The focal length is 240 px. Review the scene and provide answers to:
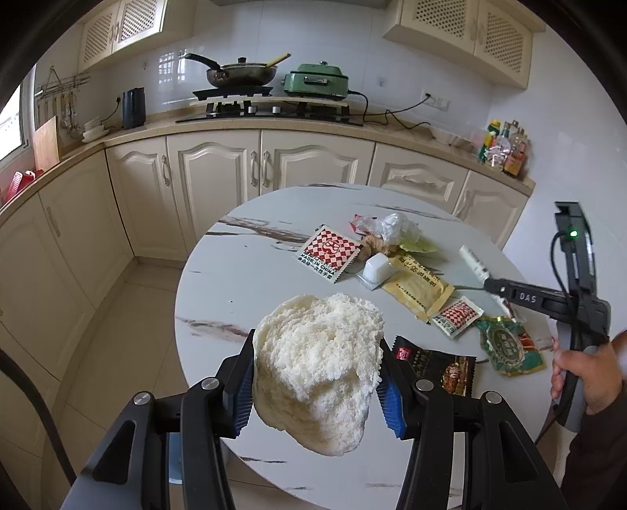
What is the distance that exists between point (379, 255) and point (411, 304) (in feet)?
0.285

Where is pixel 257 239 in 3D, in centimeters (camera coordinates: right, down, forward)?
(-8.7, -6.0, 40.9)

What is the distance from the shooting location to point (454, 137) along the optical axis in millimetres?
1042

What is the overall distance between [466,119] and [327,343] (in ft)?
5.702

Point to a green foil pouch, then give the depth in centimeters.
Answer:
(510, 345), 28.4 centimeters

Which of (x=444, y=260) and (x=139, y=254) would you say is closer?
(x=444, y=260)

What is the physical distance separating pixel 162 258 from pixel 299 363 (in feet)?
4.993

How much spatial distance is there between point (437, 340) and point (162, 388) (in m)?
0.983

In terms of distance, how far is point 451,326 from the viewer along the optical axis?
307 millimetres

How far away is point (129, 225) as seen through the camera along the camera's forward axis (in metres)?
1.130

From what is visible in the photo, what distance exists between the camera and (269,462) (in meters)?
0.186

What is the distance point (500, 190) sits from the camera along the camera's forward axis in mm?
876

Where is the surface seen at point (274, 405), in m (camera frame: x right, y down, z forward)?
(-0.014, 0.051, 0.090)

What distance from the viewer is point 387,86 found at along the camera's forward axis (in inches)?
42.80

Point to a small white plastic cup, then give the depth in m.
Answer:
(376, 267), 0.357 m

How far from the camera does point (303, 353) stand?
0.095m

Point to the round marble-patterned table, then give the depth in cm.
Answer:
(220, 290), 32.3 cm

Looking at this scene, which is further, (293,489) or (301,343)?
(293,489)

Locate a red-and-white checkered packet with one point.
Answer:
(331,253)

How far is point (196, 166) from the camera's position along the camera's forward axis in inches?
37.34

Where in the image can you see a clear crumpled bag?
(394, 226)

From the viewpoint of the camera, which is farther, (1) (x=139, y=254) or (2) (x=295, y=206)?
(1) (x=139, y=254)

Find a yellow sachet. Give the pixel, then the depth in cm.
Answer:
(417,288), 35.5 cm
